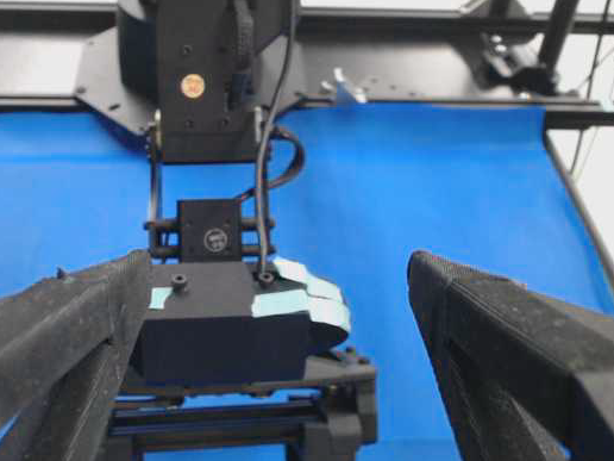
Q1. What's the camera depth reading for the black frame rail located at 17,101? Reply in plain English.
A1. Depth: 0.638 m.

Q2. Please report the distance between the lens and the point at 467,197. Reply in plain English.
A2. That's 0.621 m.

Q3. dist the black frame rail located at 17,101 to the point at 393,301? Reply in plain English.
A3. About 0.363 m apart.

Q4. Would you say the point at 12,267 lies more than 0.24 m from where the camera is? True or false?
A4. true

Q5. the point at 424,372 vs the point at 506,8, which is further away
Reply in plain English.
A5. My answer is the point at 506,8.

